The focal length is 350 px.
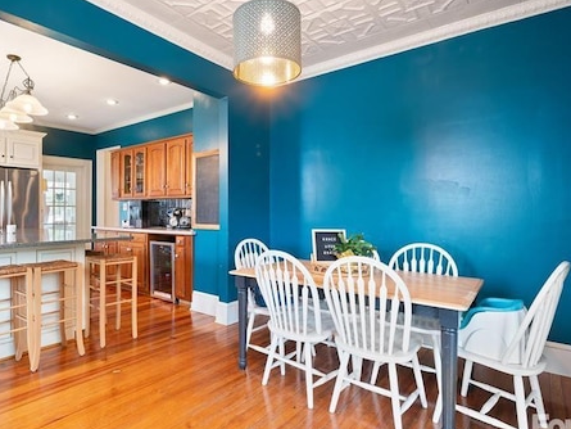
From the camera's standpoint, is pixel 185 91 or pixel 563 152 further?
pixel 185 91

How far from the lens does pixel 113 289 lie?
493cm

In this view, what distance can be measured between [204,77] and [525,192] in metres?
2.88

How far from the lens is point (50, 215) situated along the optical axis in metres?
6.02

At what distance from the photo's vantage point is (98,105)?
4980mm

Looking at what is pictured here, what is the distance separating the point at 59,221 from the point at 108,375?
491 cm

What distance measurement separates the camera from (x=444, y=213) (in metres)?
3.14

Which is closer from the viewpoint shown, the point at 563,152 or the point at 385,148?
the point at 563,152

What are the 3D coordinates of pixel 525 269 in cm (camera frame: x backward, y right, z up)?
(-284, 181, -42)

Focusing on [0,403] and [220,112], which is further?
[220,112]

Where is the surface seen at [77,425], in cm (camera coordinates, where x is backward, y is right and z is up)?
(-182, -115, -116)

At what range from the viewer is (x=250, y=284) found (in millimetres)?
2574

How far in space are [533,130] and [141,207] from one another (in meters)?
5.10

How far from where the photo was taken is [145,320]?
3.62m

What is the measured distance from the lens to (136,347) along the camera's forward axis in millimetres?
2907

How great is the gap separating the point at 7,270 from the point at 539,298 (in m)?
3.20

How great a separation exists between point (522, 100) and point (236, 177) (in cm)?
253

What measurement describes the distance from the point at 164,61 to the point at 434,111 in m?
2.38

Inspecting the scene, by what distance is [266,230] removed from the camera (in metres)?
4.11

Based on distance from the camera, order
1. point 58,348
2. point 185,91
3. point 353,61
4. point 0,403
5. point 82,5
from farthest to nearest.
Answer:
point 185,91
point 353,61
point 58,348
point 82,5
point 0,403

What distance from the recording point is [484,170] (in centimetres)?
297

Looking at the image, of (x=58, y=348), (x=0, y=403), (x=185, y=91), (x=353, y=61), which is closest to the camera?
(x=0, y=403)

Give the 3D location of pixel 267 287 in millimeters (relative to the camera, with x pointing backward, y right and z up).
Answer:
(-2223, -126, -463)
